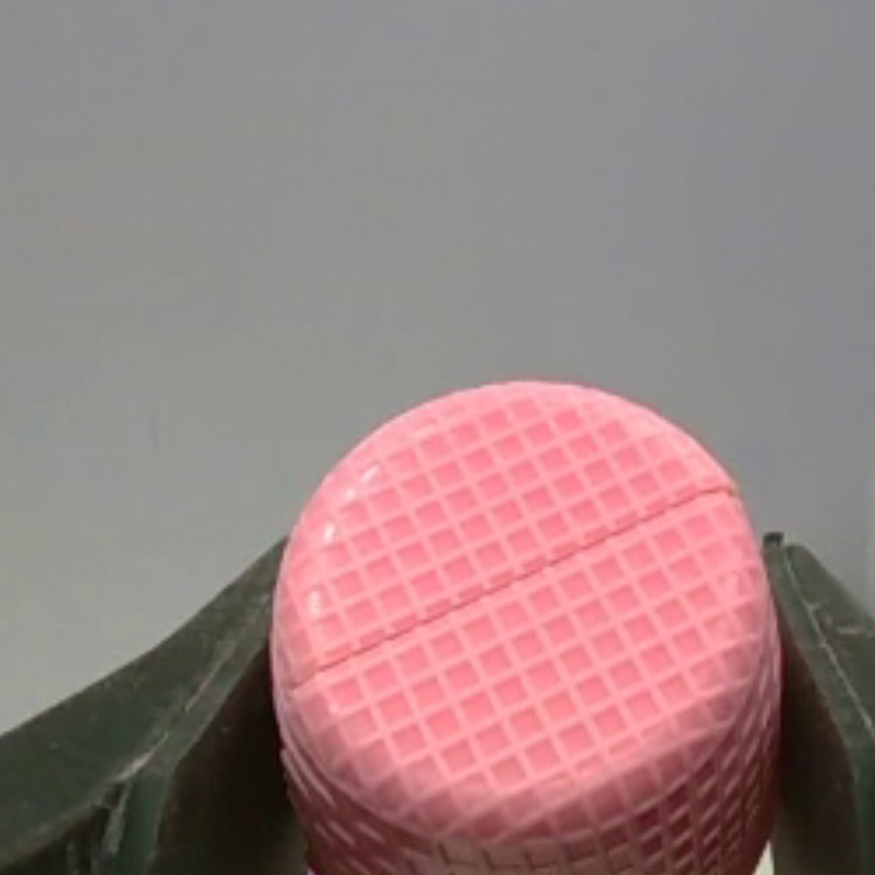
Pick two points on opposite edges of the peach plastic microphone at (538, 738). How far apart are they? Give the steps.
Physical size ≈ 3.9 cm
Edges: (281, 738), (775, 738)
Apparent size = 775 - 281 = 494 px
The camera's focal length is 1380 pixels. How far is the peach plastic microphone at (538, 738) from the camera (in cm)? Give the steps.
Distance = focal length * physical size / apparent size = 1380 * 3.9 / 494 = 10.9 cm
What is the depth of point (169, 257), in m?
0.676
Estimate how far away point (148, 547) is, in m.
0.737
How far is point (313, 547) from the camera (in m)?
0.116
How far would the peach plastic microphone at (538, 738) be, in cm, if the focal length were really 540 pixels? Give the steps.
Distance = focal length * physical size / apparent size = 540 * 3.9 / 494 = 4.3 cm
